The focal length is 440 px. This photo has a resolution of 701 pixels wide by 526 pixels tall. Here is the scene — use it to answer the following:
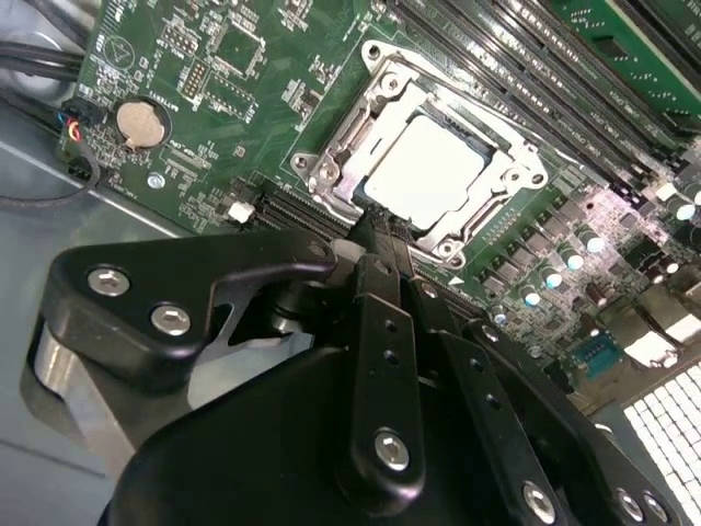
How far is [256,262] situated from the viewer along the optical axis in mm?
94

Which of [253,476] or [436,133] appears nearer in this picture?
[253,476]

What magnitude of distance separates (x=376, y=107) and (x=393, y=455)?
0.149 m

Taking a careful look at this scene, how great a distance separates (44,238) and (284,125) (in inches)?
4.20

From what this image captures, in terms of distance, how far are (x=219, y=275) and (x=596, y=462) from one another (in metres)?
0.082

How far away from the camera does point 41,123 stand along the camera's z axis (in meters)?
0.203

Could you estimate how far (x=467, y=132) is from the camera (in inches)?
7.30

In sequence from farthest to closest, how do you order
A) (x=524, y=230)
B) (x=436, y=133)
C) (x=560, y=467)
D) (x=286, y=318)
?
1. (x=524, y=230)
2. (x=436, y=133)
3. (x=286, y=318)
4. (x=560, y=467)

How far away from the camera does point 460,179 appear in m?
0.193

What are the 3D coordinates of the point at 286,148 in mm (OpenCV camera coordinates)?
(-28, -50, 195)

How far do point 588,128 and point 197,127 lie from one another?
0.170 metres

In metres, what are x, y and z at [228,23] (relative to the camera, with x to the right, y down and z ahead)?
(-0.047, -0.093, 0.168)

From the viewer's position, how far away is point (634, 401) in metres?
0.229

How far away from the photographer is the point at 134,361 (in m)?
0.066

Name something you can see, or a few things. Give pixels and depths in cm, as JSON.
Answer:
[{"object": "grey metal cpu cover", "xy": [500, 182], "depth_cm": 19.9}, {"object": "coin battery", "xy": [140, 124], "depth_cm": 18.4}, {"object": "pale silver cpu", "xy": [422, 166], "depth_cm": 18.9}]

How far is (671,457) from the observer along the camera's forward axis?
20.2 cm

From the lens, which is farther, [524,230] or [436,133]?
[524,230]

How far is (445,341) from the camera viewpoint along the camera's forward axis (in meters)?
0.098
